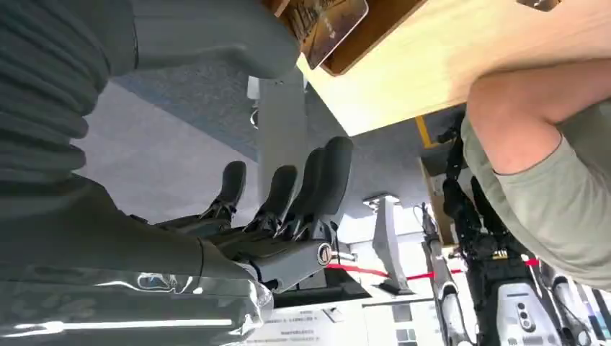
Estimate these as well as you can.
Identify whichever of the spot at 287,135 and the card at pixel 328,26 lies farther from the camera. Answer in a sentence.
It's the spot at 287,135.
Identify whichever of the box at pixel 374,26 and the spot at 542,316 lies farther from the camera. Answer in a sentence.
It's the spot at 542,316.
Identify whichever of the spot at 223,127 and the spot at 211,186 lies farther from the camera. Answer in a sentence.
It's the spot at 211,186.
